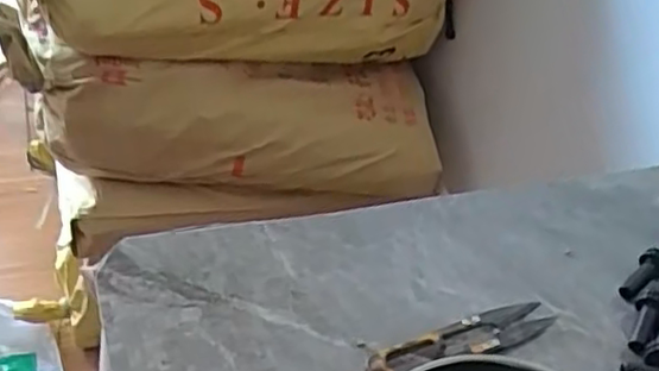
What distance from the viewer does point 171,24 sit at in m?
1.06

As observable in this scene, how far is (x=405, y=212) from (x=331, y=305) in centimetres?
9.7

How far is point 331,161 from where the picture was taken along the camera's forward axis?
1.21m

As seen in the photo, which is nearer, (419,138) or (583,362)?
(583,362)

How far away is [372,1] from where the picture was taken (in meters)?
1.18

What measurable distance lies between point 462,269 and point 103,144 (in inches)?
31.21

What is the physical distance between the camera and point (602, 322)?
0.45 meters

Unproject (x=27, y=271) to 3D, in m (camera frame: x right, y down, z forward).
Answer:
(-0.578, 0.165, 1.432)

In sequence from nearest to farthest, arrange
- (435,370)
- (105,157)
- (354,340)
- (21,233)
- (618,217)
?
1. (435,370)
2. (354,340)
3. (618,217)
4. (105,157)
5. (21,233)

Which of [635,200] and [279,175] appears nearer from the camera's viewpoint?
[635,200]

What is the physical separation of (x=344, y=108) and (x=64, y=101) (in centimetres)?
41.7

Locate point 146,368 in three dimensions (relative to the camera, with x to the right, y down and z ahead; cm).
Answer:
(-9.3, 9.3, 38.0)

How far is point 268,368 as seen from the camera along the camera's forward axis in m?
0.39

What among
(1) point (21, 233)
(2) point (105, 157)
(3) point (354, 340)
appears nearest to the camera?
(3) point (354, 340)

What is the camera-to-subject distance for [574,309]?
1.480 ft

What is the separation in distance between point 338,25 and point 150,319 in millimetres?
841

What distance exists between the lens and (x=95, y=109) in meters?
1.09

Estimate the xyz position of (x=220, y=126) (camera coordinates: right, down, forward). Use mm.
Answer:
(-161, -85, 1127)

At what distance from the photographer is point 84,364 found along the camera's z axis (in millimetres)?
1306

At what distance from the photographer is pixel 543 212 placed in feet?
1.68

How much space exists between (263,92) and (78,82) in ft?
0.88

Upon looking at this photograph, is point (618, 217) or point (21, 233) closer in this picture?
point (618, 217)

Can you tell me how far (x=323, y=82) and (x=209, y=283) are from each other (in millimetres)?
846
